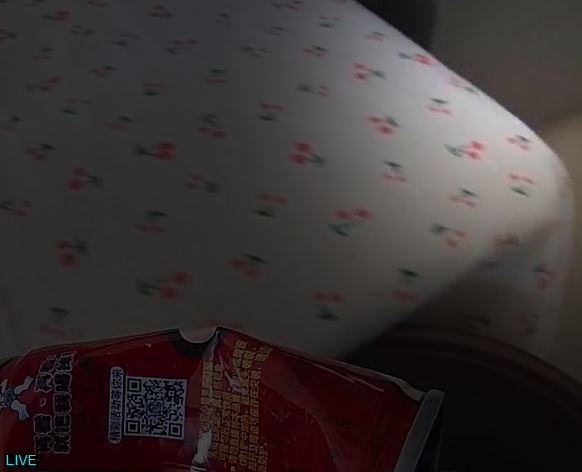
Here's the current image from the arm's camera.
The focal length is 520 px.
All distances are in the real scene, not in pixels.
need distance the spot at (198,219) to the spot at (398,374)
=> 0.104 m
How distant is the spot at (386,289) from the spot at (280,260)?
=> 0.042 m
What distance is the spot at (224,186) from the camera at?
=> 0.252 m
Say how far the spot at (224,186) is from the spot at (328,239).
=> 0.051 m
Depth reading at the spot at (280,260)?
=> 0.229 m
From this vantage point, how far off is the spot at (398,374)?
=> 0.243 m
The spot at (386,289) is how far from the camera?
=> 0.223 m
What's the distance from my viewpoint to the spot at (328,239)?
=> 0.236 m
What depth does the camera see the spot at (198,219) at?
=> 0.240 m
